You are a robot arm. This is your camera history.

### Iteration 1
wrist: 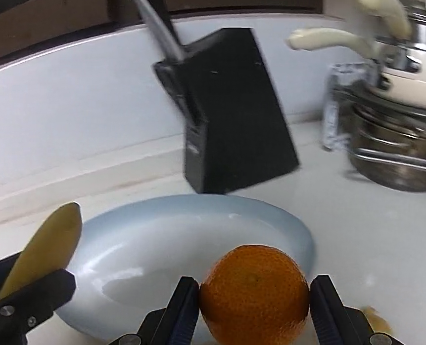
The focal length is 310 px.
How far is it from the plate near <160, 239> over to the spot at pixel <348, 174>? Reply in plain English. Roughly 12.5 inches in a straight line.
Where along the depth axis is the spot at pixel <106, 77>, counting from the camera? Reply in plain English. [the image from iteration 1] I'd say 17.0 inches.

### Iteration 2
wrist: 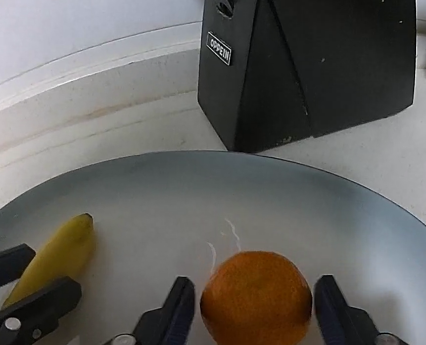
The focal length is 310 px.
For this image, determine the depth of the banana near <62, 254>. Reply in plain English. I'd say 5.7 inches.

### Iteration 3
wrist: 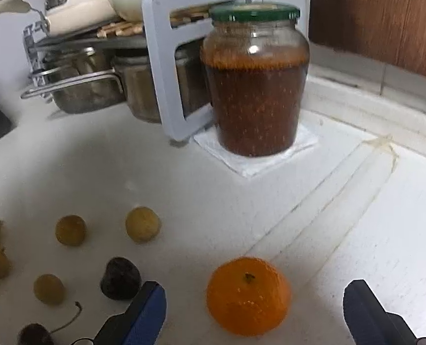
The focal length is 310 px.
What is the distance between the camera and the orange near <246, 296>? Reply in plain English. Its depth is about 5.9 inches.
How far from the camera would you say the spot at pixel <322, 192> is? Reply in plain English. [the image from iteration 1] Approximately 17.0 inches.
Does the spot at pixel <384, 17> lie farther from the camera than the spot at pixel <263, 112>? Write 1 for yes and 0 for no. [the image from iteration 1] 0

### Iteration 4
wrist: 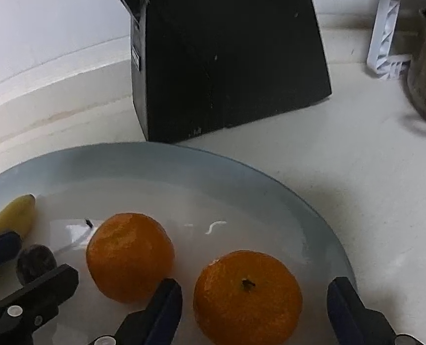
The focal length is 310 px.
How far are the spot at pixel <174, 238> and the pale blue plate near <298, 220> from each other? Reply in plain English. Around 2.9 inches.
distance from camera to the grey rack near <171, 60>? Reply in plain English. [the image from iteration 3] About 11.0 inches.
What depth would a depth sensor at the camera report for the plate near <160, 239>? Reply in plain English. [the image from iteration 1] About 14.6 inches from the camera.
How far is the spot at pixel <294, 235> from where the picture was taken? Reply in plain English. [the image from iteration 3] 8.8 inches.
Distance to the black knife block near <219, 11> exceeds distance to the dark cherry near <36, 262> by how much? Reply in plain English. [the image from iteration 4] The black knife block near <219, 11> sits 1.2 inches further back.
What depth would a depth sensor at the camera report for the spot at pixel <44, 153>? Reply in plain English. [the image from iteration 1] Roughly 17.8 inches.
